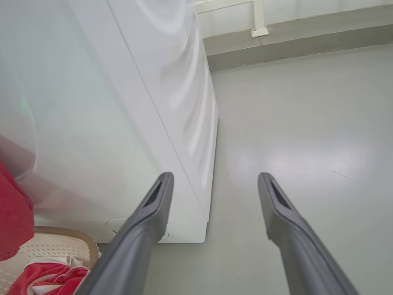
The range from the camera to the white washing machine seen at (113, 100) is 19 centimeters.
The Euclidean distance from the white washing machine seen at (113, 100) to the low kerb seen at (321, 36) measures 98 centimeters.
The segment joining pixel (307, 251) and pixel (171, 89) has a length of 28 centimeters.
